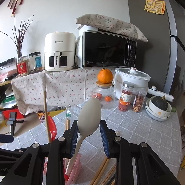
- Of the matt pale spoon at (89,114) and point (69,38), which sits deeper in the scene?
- Point (69,38).
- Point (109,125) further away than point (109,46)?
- No.
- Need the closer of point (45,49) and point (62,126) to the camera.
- Point (62,126).
